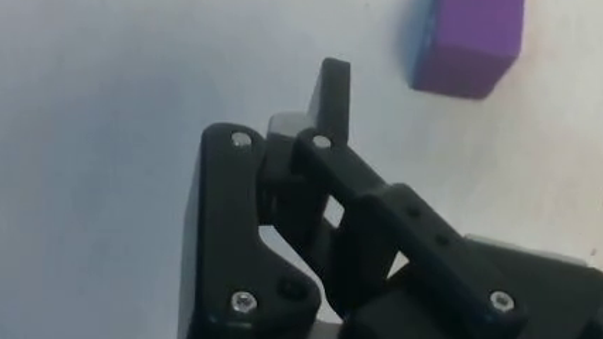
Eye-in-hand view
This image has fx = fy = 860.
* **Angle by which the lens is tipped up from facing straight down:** 28°
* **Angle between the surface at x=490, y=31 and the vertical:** 48°
